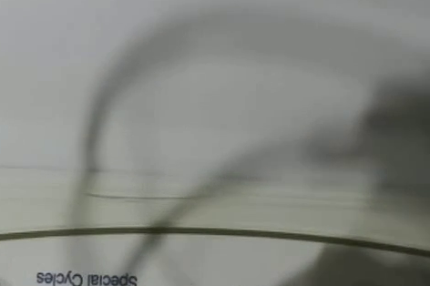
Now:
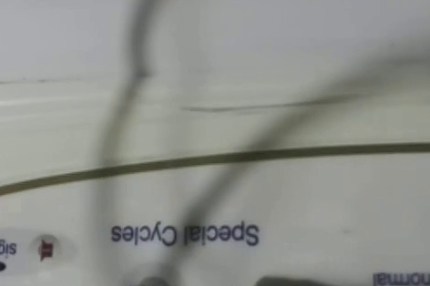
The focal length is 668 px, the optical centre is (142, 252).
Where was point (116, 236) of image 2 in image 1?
[39, 279]
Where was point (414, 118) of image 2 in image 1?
[236, 213]
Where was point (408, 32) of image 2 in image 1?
[234, 160]
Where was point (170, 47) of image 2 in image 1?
[83, 153]
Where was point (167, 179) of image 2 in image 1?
[77, 242]
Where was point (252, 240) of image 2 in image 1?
out of view
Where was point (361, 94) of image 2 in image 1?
[204, 194]
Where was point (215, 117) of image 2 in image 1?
[110, 201]
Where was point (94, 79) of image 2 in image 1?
[26, 168]
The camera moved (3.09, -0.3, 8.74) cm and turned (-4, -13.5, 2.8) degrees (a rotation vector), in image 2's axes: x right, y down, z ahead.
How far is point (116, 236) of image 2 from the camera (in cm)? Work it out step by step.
Match in image 1: (39, 279)
Lens distortion: small
With the camera's turn undone = (39, 279) rotated by (4, 13.5, -2.8) degrees = (198, 233)
Shift in x = 198 - 116 = 82 px
Pixels from centre = 198 - 142 = 56 px
Depth = (focal length · move right - pixels from centre · move ahead) / shift = (668 · 3.09 - 56 · 8.74) / 82 = (2064.12 - 489.44) / 82 = 1574.68 / 82 = 19.2 cm
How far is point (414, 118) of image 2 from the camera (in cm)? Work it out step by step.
Match in image 1: (236, 213)
Lens distortion: small
With the camera's turn undone = (236, 213) rotated by (4, 13.5, -2.8) degrees = (403, 153)
Shift in y = 153 - 118 = 35 px
Pixels from centre = 153 - 252 = -99 px
Depth = (focal length · move down - pixels from centre · move ahead) / shift = (668 · (-0.3) - (-99) · 8.74) / 35 = (-200.4 - (-865.26)) / 35 = 664.86 / 35 = 19.0 cm
